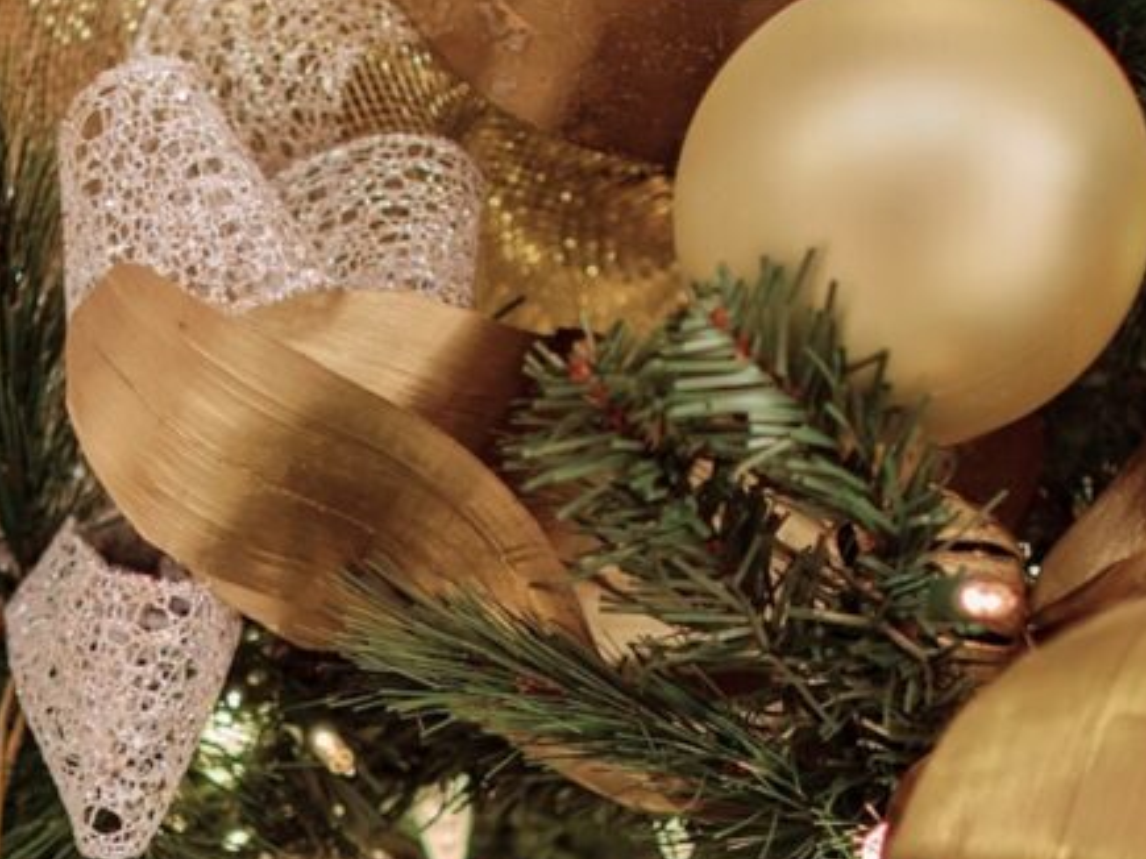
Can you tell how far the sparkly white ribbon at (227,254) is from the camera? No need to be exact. I'd estimate 0.71 metres.
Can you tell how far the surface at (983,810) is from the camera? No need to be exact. I'd estimate 0.57 metres.
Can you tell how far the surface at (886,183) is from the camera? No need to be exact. I'd estimate 0.61 metres.
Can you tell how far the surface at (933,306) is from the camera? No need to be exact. I'd estimate 0.62 metres.
